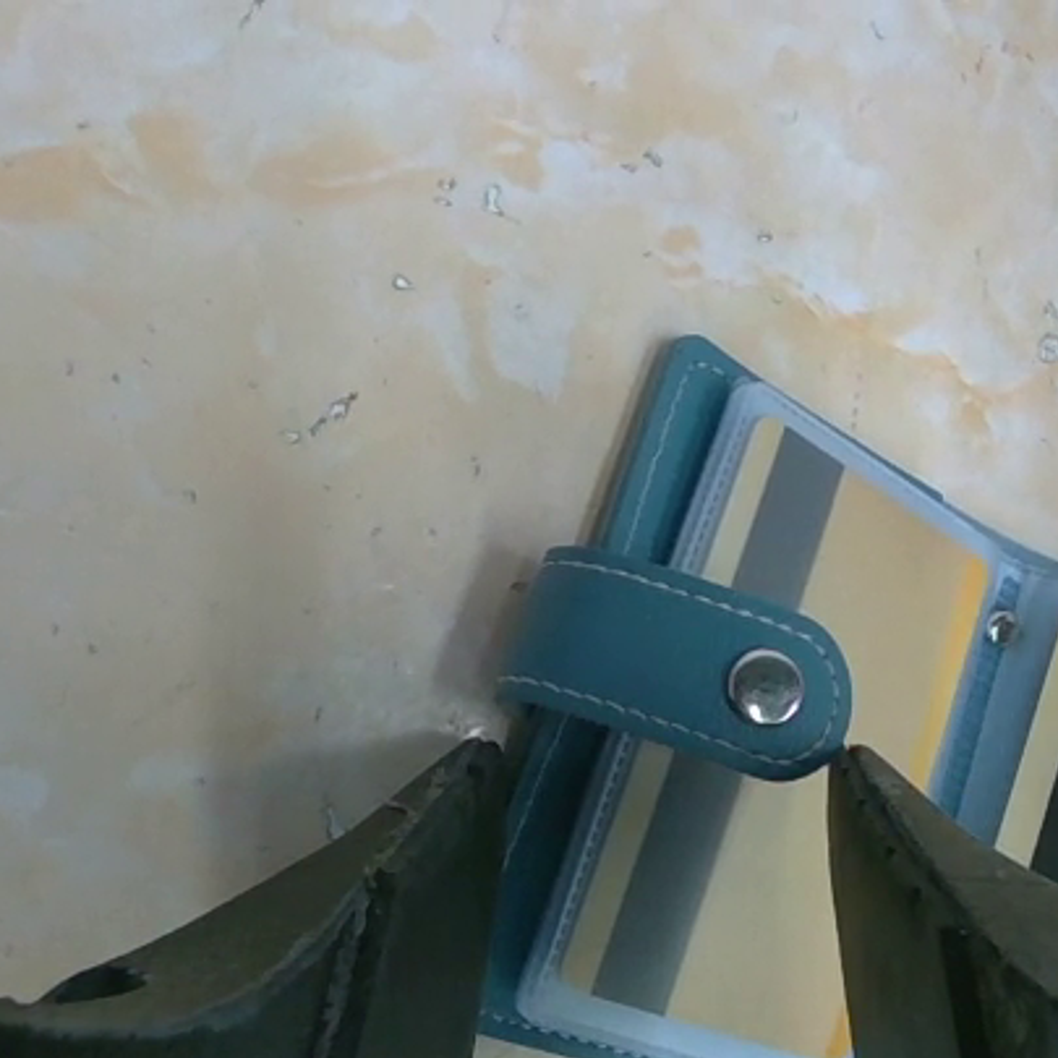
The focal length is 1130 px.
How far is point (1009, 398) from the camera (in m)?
0.208
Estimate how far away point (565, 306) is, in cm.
16.2
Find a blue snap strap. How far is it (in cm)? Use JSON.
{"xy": [683, 675], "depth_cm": 14.0}
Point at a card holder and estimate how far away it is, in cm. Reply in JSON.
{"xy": [774, 876], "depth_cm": 16.2}
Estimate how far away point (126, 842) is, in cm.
13.1
